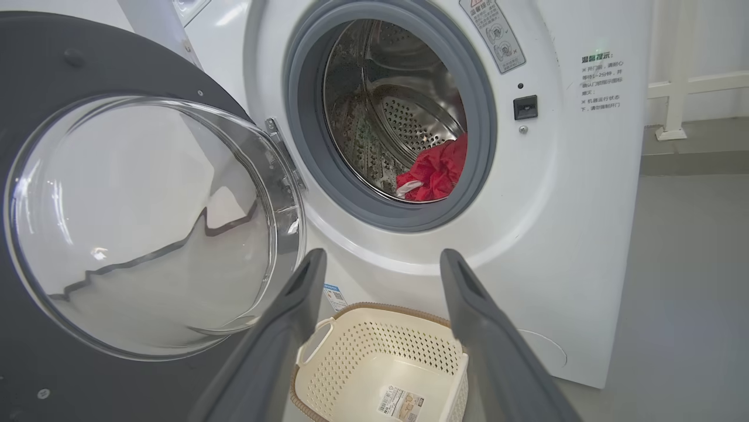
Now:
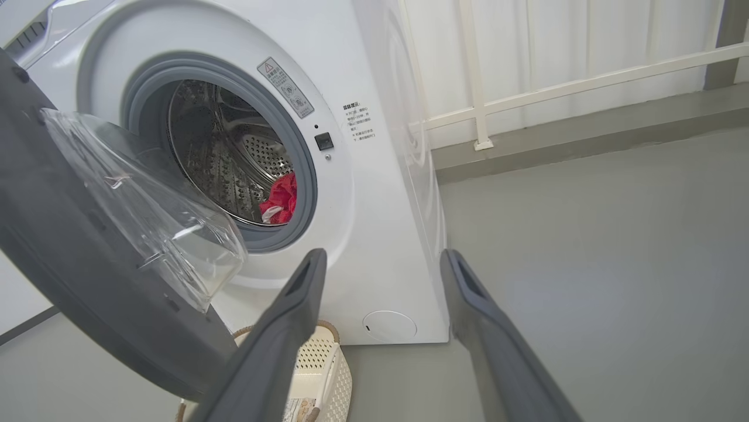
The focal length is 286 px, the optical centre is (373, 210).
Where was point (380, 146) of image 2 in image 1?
[621, 120]
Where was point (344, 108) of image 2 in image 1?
[583, 60]
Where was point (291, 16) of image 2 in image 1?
out of view
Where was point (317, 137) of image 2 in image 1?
[517, 101]
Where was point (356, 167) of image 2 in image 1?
[569, 148]
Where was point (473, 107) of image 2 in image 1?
[669, 82]
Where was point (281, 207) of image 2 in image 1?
[421, 183]
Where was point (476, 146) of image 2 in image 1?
[660, 135]
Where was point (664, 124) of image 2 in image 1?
out of view
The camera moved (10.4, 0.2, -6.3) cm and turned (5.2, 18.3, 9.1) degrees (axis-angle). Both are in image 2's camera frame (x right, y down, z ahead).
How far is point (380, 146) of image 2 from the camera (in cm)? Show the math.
In image 1: (621, 120)
Lens distortion: too large to triangulate
Depth ~ 35.3 cm
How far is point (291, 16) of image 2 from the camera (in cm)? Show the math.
In image 1: out of view, so can't triangulate
Depth ~ 29.5 cm
